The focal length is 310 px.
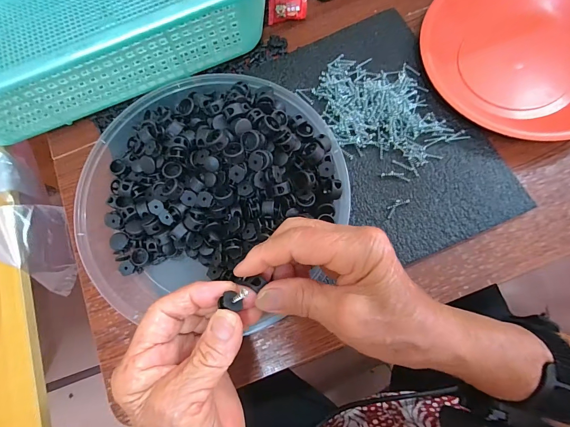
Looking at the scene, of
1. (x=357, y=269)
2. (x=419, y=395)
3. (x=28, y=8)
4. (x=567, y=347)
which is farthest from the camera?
(x=28, y=8)

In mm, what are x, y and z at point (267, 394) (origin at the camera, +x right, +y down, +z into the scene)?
(-25, 251, 423)

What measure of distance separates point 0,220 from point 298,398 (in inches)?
16.50

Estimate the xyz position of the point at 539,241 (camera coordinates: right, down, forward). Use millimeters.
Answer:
(229, 26, 298)

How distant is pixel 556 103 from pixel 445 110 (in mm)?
110

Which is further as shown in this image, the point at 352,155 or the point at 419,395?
the point at 419,395

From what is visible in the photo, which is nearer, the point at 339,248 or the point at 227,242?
the point at 339,248

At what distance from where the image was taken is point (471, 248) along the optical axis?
295 mm

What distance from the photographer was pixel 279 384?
0.433 m

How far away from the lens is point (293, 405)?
0.422 metres

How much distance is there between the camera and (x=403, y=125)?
12.17 inches

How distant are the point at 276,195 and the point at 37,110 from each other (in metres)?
0.256

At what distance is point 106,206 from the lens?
11.45 inches

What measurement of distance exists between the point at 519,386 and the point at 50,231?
0.438m

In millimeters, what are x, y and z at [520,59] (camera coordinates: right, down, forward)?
(240, -157, 344)

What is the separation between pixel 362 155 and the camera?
0.310m

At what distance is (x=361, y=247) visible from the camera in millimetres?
169

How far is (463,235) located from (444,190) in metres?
0.044

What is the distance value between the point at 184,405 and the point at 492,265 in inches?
10.92

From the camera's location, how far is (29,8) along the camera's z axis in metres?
0.396

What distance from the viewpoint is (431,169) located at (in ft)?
0.996

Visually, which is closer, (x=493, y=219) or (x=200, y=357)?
(x=200, y=357)

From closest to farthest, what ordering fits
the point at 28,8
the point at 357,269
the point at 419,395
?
the point at 357,269
the point at 419,395
the point at 28,8
